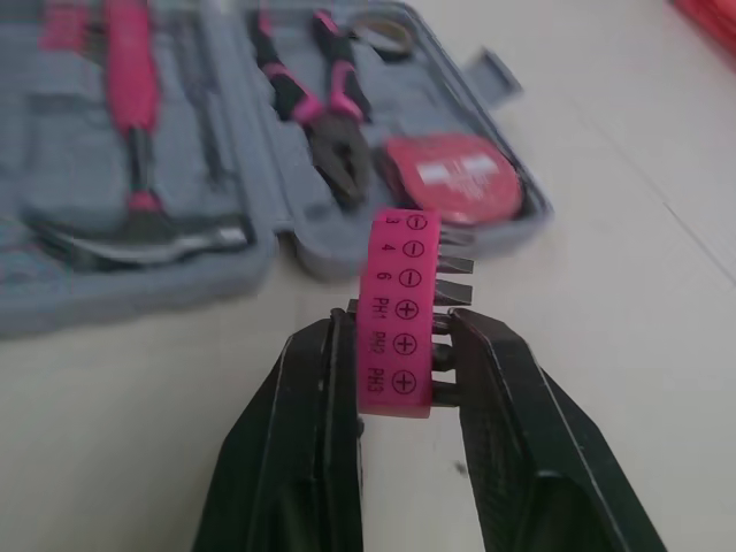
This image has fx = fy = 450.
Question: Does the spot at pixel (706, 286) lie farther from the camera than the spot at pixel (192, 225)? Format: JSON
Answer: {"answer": true}

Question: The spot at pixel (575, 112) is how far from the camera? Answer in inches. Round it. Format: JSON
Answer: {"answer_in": 12}

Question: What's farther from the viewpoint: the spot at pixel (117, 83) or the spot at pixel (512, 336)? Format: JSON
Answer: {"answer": "spot at pixel (117, 83)"}

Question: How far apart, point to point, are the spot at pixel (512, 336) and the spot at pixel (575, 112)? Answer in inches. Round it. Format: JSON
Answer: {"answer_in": 11}

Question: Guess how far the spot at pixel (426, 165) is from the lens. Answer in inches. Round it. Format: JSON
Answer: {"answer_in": 8}

